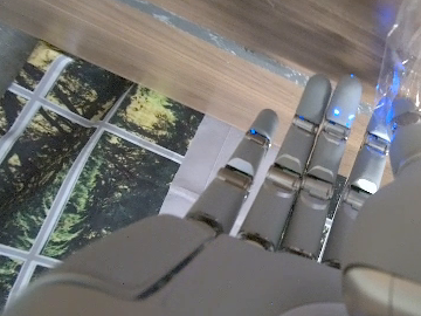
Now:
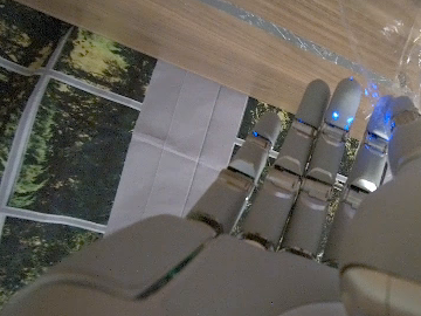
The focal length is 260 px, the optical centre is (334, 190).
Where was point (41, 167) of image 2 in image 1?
[79, 217]
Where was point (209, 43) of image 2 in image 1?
[252, 102]
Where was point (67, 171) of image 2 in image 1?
[101, 222]
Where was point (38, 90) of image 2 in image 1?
[91, 142]
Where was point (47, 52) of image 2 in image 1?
[109, 106]
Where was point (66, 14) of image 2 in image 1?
[128, 73]
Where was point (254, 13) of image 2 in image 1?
[301, 71]
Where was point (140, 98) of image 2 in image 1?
[183, 152]
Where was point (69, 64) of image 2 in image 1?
[123, 118]
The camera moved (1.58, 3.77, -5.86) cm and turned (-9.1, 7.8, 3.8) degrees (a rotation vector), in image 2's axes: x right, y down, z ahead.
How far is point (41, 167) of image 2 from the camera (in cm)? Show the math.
In image 1: (79, 217)
Lens distortion: small
Corrected for the turn = (79, 217) rotated by (9.1, -7.8, -3.8) degrees = (3, 197)
Shift in x = 3 - 41 = -38 px
Pixels from centre = 3 - 334 = -331 px
Depth = (focal length * move right - pixels from centre * move ahead) / shift = (260 * 1.58 - (-331) * (-5.86)) / (-38) = (410.8 - 1939.66) / (-38) = -1528.86 / (-38) = 40.2 cm
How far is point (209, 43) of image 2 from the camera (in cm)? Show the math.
In image 1: (252, 102)
Lens distortion: small, but non-square pixels can throw off triangulation
Depth ~ 31.4 cm
